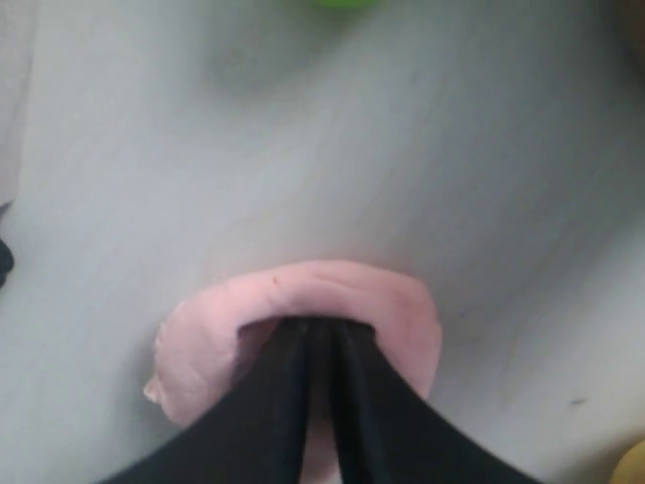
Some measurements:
1. camera to the clay @ [203, 348] distance pls
Tell me briefly.
The depth of the clay @ [203, 348] is 110 millimetres.
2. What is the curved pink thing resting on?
A pale, flat surface
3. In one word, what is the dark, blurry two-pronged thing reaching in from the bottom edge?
Gripper
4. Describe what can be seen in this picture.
A soft-looking, curved pink item lies on a pale surface, with dark gripper fingers reaching over it from below. Parts of other things show at the edges, including something green at the top and something yellow at the bottom right. The picture is rather blurry.
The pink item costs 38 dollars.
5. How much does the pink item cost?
38 dollars
